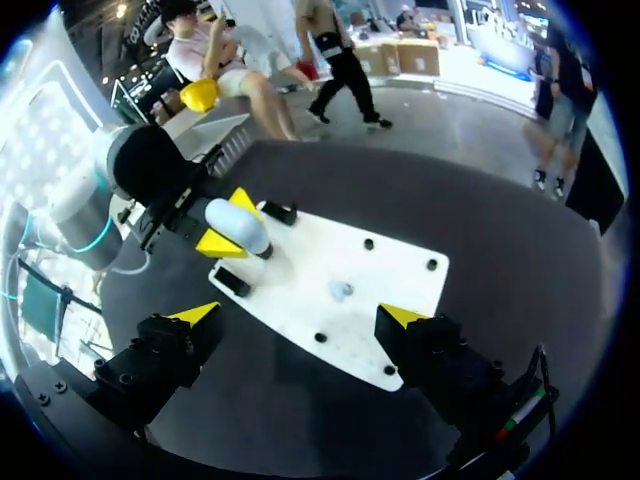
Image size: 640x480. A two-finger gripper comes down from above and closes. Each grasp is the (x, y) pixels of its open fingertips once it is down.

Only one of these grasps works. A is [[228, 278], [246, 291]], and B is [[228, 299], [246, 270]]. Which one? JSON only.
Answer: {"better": "B", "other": "too_narrow"}

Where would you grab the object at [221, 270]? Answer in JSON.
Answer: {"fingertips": [[229, 297], [245, 272]]}

